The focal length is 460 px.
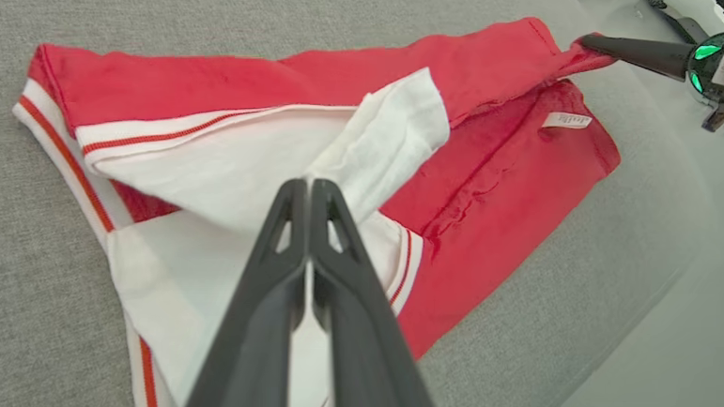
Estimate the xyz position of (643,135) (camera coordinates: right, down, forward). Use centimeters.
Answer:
(30.8, -7.6, 54.1)

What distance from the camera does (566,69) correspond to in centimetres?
40.8

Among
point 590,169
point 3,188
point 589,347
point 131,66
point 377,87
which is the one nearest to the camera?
point 3,188

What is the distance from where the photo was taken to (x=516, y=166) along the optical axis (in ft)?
1.156

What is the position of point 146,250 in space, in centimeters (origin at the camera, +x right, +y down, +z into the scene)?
(-8.5, 1.9, 17.2)

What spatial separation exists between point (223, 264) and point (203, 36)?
13.9cm

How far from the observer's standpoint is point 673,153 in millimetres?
566

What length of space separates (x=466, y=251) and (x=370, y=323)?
0.219 m

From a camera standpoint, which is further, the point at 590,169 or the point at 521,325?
the point at 590,169

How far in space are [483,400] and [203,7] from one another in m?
0.282

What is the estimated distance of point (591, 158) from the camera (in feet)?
1.411

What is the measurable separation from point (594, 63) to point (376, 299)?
41.8 cm

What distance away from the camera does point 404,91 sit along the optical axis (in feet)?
0.584

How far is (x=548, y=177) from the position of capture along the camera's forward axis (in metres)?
0.375

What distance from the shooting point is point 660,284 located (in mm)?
452

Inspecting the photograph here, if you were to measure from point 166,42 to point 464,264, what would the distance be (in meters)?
0.210

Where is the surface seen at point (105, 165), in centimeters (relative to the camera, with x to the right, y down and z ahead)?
(-9.6, -1.4, 15.9)

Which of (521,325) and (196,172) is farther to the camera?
(521,325)

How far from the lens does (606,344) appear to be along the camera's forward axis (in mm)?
373

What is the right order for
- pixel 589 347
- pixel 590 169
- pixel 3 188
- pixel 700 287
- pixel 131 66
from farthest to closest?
pixel 700 287 > pixel 590 169 > pixel 589 347 > pixel 131 66 > pixel 3 188

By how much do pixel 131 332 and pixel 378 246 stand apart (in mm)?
122

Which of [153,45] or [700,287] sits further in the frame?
[700,287]

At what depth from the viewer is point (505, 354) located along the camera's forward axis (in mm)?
299
